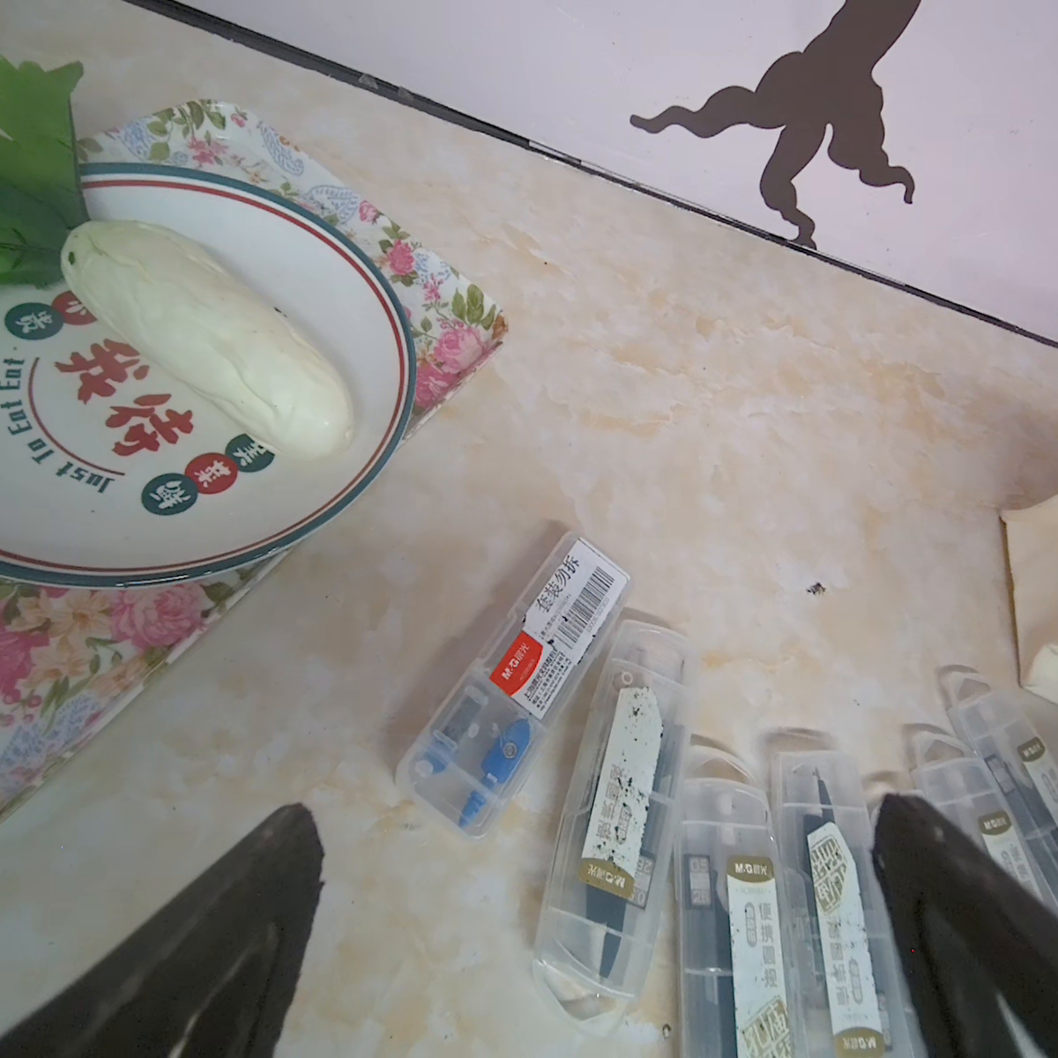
distance from camera to the white radish - 22 centimetres.
the white radish est. width - 4 centimetres.
3D distance between the floral tray at (16, 695) and the white radish at (204, 339) - 13 centimetres.
